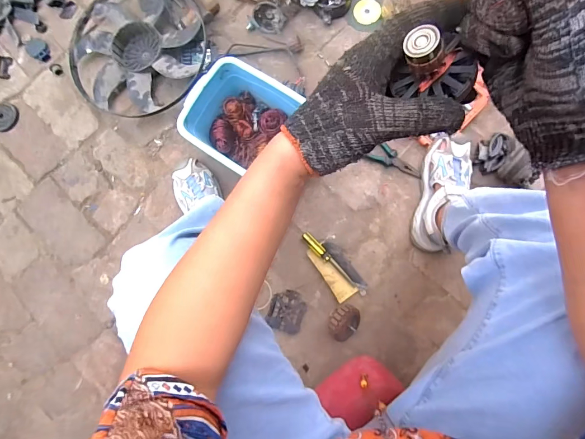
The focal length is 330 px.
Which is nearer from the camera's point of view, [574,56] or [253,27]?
[574,56]

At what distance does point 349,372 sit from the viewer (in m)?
0.655

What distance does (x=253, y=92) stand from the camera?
757 millimetres

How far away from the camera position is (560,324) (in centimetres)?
30.2

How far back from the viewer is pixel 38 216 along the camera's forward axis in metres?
0.847

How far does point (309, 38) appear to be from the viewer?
81.2 centimetres

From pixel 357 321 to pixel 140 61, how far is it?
83.8cm

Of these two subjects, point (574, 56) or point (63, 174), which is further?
point (63, 174)

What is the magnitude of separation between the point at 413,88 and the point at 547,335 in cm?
25.8

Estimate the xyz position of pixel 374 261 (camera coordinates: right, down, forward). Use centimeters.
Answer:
(19.4, 9.7, 79.0)

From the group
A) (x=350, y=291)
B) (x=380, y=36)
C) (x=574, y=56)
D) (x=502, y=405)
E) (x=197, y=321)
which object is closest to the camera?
(x=574, y=56)

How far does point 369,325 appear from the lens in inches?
30.53

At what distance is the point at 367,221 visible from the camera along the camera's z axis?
79.7 cm

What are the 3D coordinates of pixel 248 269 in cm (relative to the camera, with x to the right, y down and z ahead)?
(-3.4, 3.8, 25.9)

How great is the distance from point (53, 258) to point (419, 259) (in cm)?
88.5

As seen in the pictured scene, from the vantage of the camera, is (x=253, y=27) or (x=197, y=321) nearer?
(x=197, y=321)

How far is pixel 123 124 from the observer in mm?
845

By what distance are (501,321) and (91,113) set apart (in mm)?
973

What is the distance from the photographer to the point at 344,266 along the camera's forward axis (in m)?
0.789

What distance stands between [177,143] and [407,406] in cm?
73.2

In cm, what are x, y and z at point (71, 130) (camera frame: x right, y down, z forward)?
(-57.2, -23.0, 85.7)

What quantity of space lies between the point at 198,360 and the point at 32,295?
31.80 inches

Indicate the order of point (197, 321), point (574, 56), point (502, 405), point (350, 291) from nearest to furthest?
point (574, 56)
point (197, 321)
point (502, 405)
point (350, 291)
